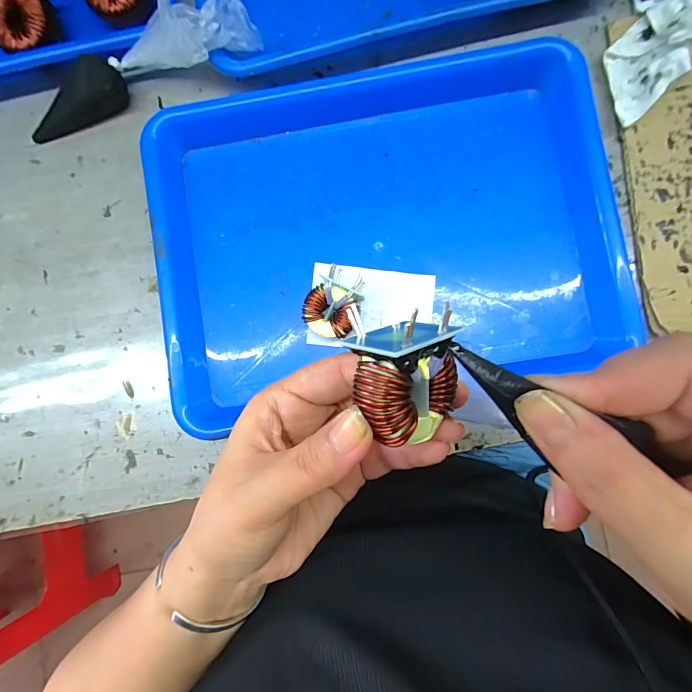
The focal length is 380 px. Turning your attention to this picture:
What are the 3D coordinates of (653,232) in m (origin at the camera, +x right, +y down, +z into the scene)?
(0.235, -0.087, 0.292)

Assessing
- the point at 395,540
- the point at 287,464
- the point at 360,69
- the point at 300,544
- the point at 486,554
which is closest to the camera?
the point at 287,464

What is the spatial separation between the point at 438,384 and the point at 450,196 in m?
0.214

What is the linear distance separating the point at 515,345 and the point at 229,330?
22.1 cm

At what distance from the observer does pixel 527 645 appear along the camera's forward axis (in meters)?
0.159

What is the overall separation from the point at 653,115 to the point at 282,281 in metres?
0.316

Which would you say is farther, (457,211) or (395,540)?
(457,211)

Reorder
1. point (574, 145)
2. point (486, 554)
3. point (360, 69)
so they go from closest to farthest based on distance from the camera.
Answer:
point (486, 554)
point (574, 145)
point (360, 69)

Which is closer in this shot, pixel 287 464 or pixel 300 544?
pixel 287 464

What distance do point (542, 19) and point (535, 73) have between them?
79 millimetres

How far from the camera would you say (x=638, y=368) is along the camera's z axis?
0.351ft

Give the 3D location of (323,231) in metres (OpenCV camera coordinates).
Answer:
(-0.018, -0.091, 0.304)

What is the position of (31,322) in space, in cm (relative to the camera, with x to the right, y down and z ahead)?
(-25.7, -1.9, 31.2)

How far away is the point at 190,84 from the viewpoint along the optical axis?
32.3 centimetres

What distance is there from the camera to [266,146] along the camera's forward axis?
12.27 inches

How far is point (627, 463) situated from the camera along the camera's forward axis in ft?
0.351

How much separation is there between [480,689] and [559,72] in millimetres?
374

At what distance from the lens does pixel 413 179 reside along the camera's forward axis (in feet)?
0.996

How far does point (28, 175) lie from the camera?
321 millimetres

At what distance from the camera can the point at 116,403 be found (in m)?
0.304

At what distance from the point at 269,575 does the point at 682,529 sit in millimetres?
160

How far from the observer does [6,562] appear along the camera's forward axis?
3.689 feet

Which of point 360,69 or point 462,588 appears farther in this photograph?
point 360,69
